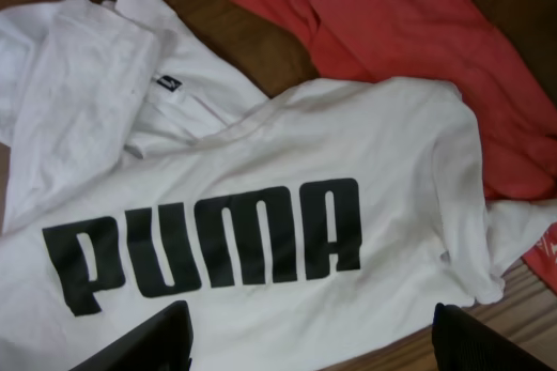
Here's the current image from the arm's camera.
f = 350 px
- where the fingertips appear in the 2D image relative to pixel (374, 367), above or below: above
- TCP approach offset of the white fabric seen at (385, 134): 199 millimetres
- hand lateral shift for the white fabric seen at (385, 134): right 51 millimetres
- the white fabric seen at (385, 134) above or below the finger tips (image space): above
